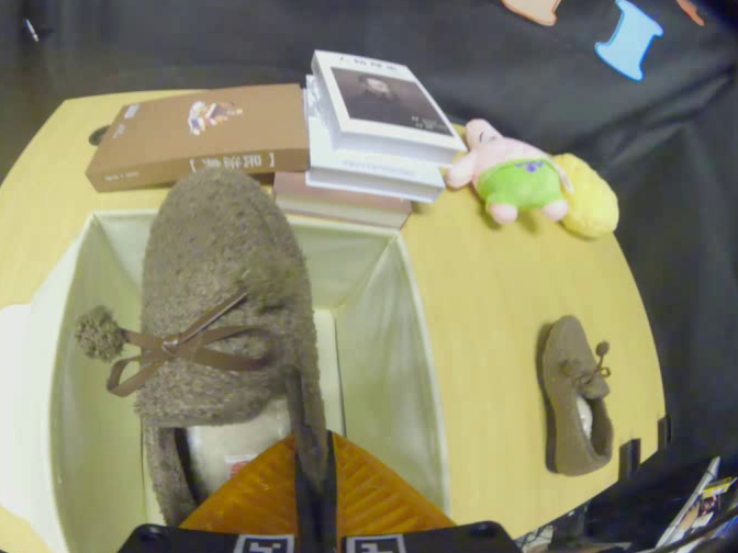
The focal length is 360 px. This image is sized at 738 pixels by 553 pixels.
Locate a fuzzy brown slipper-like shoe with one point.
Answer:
(223, 309)

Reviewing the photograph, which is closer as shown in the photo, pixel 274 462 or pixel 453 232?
pixel 274 462

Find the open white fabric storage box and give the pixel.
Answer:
(33, 409)

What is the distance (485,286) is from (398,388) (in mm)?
295

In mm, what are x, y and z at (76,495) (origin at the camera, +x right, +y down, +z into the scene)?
(-156, 137, 110)

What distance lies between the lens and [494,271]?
1.606 ft

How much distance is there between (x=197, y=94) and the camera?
429 millimetres

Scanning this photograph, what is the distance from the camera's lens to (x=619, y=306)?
55.5 cm

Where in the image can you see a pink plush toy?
(516, 179)

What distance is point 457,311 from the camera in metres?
0.433

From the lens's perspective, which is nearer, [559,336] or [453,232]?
[559,336]

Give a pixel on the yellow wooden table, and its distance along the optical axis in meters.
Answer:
(500, 289), 0.476 meters

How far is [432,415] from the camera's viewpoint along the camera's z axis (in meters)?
0.177

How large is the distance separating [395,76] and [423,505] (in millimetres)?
628

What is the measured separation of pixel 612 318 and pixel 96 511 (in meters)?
0.729

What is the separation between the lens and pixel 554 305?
49.5 cm

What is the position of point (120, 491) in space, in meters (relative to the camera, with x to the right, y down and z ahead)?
(-0.173, 0.176, 0.166)

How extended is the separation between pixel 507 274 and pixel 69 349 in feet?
1.671

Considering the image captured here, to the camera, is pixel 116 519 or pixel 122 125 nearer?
pixel 116 519

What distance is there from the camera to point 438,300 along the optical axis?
1.419 feet

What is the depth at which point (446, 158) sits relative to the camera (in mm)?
438
